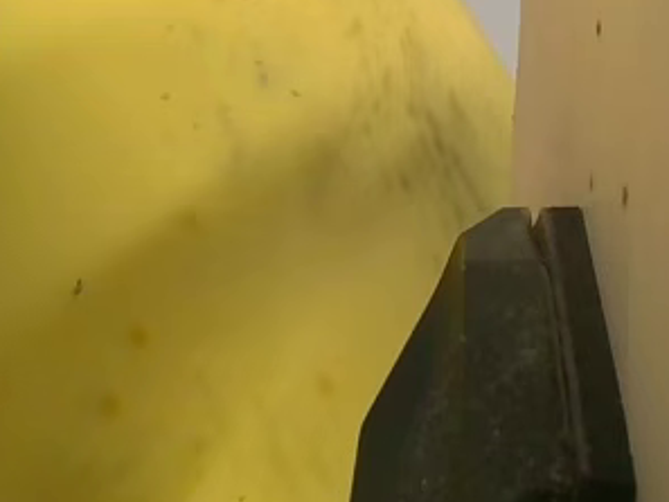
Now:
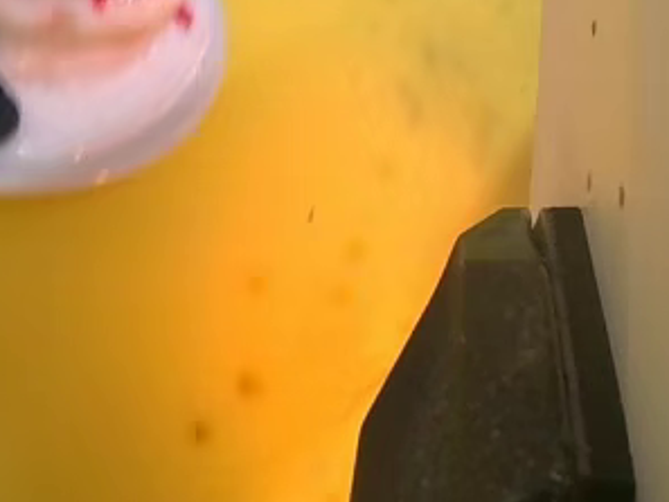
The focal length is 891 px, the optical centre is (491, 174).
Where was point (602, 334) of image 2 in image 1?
on the gripper
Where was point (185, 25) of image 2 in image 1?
out of view
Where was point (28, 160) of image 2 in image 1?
out of view
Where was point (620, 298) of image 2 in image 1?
on the gripper
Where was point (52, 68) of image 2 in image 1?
out of view
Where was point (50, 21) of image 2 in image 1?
out of view
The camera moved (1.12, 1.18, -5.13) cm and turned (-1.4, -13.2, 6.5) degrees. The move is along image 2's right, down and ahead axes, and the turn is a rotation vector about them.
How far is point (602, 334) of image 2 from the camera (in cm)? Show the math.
In image 1: it moves with the camera, so can't triangulate
Depth by eye ≈ 6.8 cm
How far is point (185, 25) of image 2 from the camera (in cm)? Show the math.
In image 1: out of view, so can't triangulate
Depth by eye ≈ 20.1 cm
